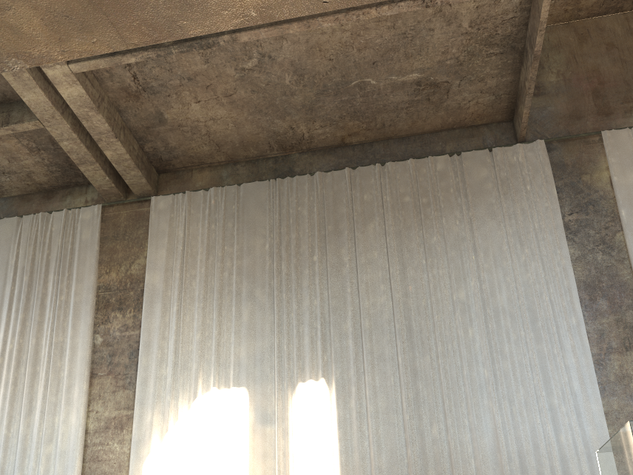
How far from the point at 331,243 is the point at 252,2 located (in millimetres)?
8599

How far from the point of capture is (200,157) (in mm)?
13523

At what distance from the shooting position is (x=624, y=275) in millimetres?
11051

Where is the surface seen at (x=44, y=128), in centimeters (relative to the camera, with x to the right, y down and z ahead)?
(-515, -205, 1256)

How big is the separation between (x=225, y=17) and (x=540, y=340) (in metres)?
8.47

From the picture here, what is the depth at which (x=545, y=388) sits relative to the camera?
33.4ft

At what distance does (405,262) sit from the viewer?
11.7 metres

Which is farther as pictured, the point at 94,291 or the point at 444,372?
the point at 94,291

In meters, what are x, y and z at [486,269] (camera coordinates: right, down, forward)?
(2.93, 0.56, 11.36)

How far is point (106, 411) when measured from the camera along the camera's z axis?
37.3 feet

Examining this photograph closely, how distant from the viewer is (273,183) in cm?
1304

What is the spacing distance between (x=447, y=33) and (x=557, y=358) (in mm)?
5519

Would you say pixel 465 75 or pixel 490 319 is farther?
pixel 465 75

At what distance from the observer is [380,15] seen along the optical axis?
10108mm

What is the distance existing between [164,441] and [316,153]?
251 inches

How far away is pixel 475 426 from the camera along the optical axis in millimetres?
9971

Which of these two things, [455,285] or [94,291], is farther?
[94,291]

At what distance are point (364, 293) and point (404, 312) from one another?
0.79 m

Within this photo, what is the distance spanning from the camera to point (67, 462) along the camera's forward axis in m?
10.8

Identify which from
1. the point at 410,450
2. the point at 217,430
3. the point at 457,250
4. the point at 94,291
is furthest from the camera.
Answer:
the point at 94,291

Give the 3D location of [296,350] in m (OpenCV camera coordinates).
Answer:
(-0.34, 1.95, 11.14)

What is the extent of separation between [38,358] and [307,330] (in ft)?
17.2

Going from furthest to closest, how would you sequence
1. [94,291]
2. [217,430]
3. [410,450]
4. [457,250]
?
[94,291]
[457,250]
[217,430]
[410,450]
